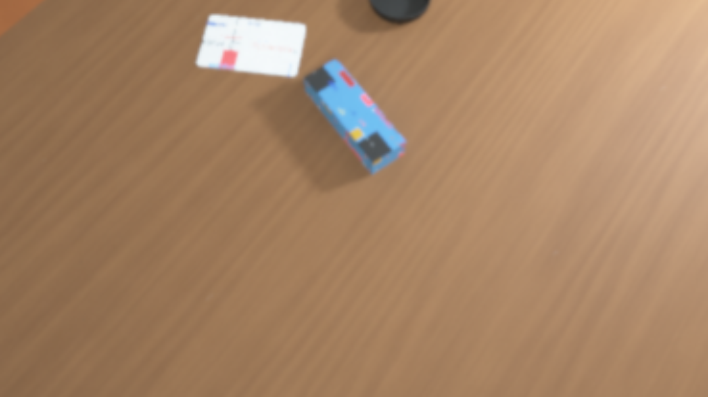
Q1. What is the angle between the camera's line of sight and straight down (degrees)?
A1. 23 degrees

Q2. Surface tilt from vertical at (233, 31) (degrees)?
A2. 90 degrees

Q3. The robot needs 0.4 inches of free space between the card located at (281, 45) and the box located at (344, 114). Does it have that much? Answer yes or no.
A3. yes

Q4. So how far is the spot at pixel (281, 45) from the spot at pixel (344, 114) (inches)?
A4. 3.9 inches

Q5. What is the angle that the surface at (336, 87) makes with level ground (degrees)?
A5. 0 degrees

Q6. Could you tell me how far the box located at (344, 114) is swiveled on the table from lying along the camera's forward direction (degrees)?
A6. 38 degrees

